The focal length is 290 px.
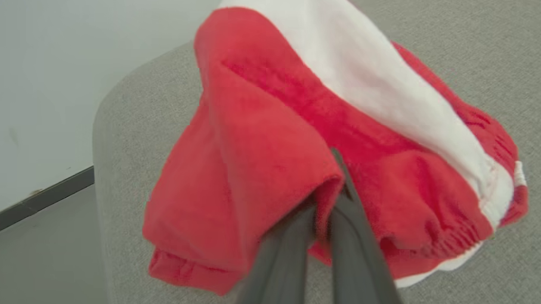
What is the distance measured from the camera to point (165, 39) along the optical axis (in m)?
0.57

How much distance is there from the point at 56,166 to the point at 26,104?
0.18 metres

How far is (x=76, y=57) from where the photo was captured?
1.787 feet

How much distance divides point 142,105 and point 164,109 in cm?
2.8

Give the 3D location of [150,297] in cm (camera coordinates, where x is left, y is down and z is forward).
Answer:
(6.5, 7.9, 16.9)

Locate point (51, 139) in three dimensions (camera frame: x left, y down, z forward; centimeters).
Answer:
(45.4, -2.6, 65.6)

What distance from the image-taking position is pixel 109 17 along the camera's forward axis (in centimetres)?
50.9

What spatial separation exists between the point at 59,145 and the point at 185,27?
1.248ft

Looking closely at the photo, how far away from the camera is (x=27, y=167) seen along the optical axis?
2.258 feet

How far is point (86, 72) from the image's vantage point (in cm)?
57.0

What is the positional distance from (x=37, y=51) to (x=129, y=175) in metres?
0.46

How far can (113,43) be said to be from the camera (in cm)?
54.6

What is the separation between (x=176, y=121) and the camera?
212 mm

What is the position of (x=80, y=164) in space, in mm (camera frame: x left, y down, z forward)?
(440, 29, 730)

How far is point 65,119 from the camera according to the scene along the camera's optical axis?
630mm

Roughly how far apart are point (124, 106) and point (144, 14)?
35.1cm

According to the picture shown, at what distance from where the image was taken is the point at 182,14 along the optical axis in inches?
21.43
